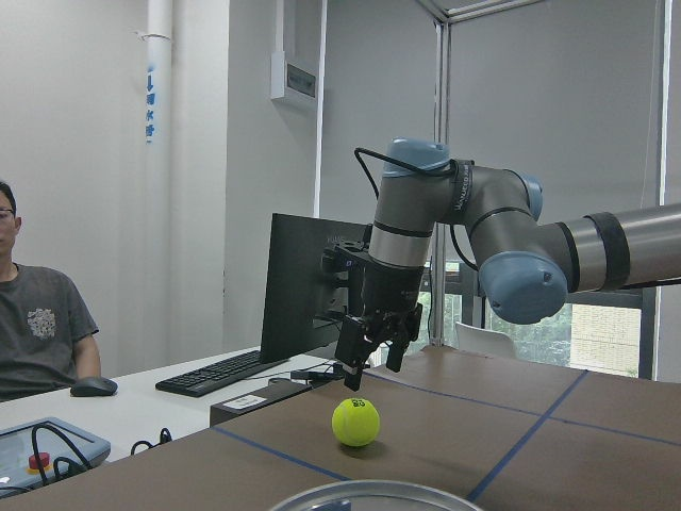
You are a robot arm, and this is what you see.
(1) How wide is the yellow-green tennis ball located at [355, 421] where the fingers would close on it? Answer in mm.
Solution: 66 millimetres
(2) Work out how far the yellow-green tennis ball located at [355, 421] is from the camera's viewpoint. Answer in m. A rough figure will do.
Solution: 0.68 metres
